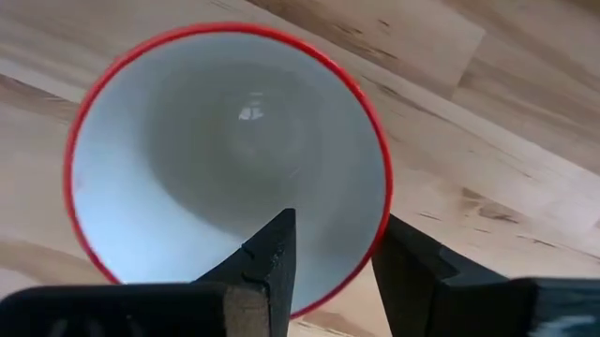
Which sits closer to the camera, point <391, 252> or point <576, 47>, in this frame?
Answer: Point <391, 252>.
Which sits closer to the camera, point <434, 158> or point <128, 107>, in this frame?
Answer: Point <128, 107>.
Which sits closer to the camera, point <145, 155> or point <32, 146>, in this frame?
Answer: Point <145, 155>.
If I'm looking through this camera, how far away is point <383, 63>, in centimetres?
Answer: 17.5 cm.
